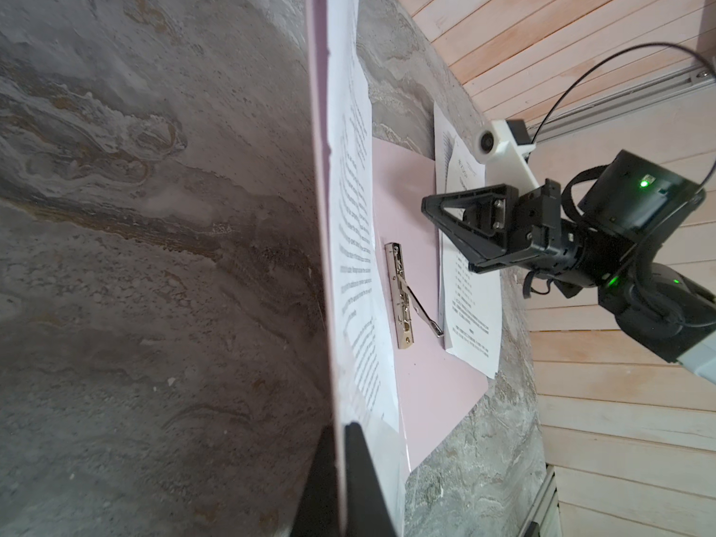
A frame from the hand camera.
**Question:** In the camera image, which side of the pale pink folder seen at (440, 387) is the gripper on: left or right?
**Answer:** left

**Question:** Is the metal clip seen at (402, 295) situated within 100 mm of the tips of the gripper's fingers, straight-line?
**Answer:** no

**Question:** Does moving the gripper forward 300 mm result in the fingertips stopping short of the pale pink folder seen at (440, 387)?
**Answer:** no

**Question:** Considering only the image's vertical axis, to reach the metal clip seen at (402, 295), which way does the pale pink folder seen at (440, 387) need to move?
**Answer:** up

